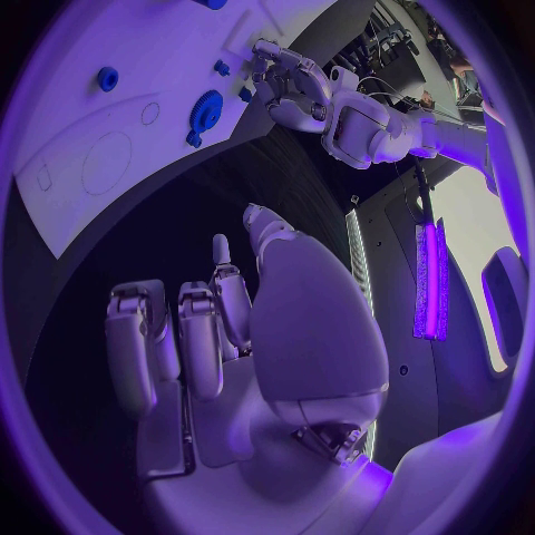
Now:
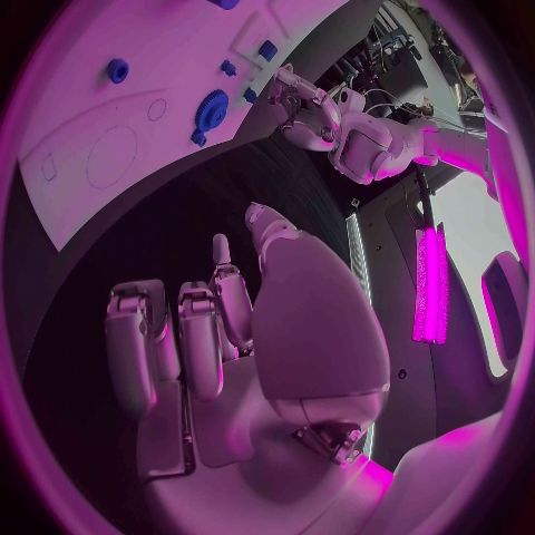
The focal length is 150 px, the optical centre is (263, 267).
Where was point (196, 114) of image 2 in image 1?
[191, 115]
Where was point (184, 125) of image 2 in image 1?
[179, 127]
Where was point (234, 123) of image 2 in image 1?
[230, 123]
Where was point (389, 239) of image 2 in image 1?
[389, 235]
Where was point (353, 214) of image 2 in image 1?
[353, 211]
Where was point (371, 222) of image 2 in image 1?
[371, 218]
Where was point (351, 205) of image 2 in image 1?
[351, 202]
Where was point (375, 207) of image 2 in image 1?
[374, 203]
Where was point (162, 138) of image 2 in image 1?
[157, 141]
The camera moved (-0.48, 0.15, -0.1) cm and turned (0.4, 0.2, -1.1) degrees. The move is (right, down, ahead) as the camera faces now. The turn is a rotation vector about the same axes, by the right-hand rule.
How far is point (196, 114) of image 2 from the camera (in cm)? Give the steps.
In image 1: (191, 115)
Lens distortion: too large to triangulate
Depth ≈ 16.8 cm
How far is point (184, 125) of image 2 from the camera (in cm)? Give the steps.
In image 1: (179, 127)
Lens distortion: too large to triangulate
Depth ≈ 16.8 cm
